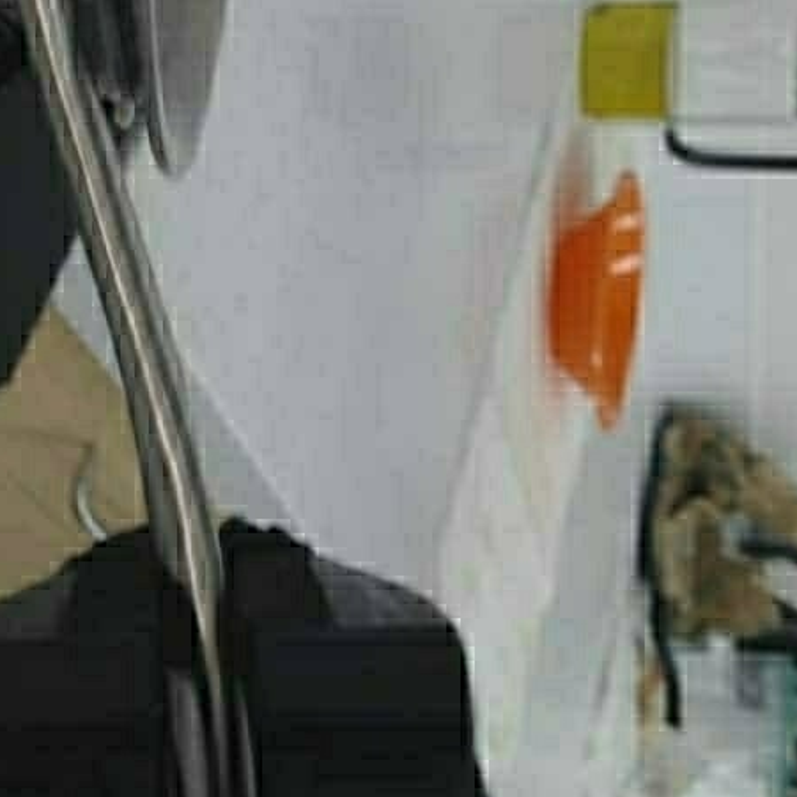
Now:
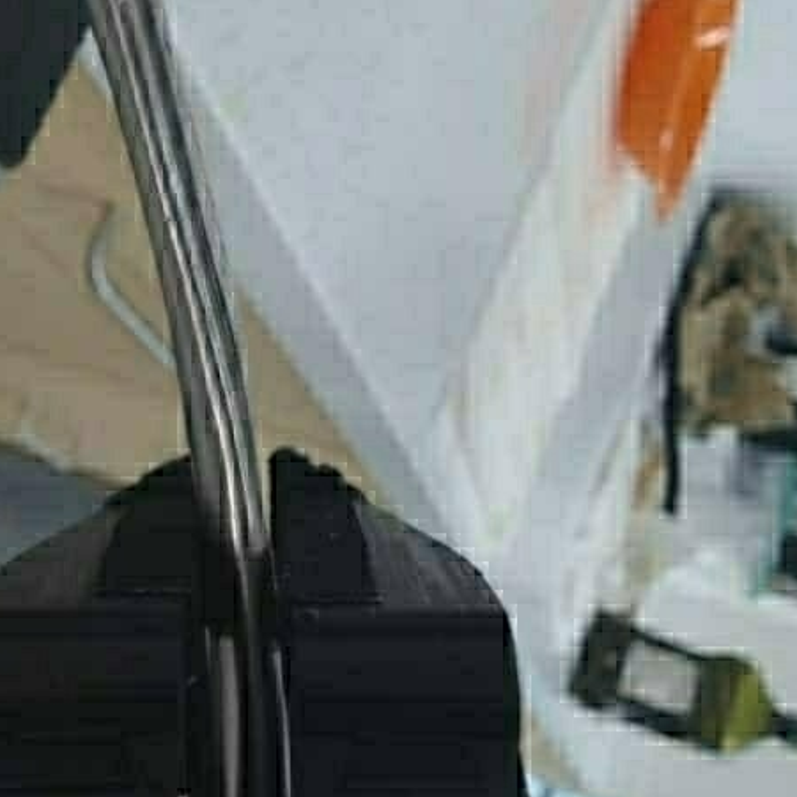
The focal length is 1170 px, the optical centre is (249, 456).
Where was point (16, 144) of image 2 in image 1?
[3, 370]
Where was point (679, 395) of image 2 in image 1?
[665, 607]
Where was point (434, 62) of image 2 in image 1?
[368, 295]
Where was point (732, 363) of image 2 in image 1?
[712, 571]
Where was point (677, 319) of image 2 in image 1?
[650, 531]
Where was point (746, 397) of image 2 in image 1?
[732, 603]
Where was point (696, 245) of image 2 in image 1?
[655, 457]
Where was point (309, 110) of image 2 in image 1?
[256, 336]
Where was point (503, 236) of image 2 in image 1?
[457, 449]
